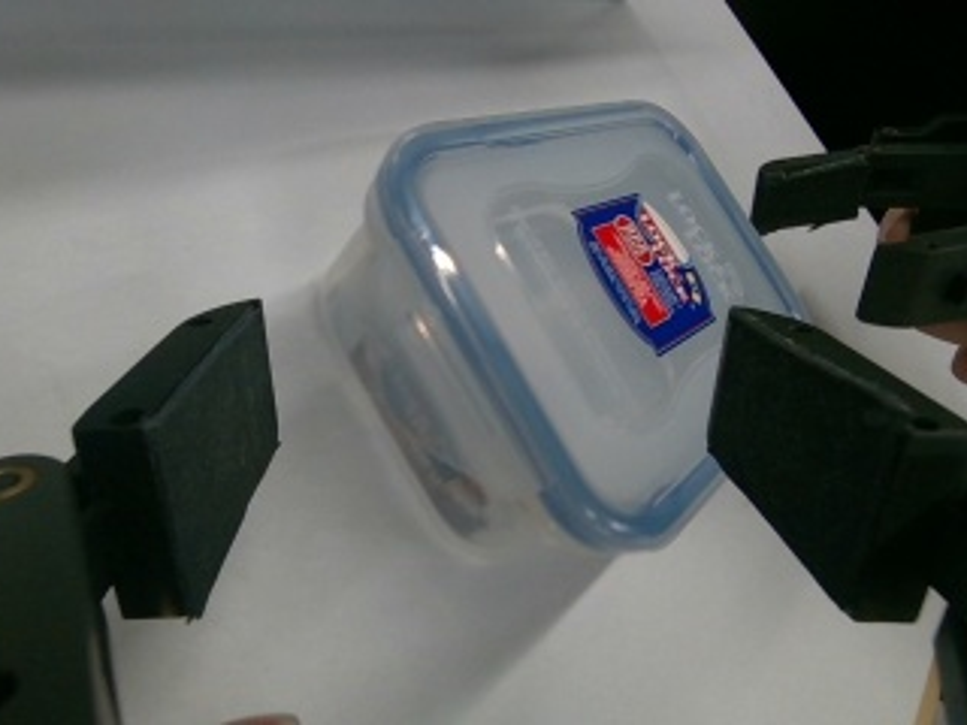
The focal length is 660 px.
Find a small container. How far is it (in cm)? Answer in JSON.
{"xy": [551, 264], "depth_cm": 13.4}
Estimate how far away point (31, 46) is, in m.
0.147
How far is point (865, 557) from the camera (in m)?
0.077
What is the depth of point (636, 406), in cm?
13.2
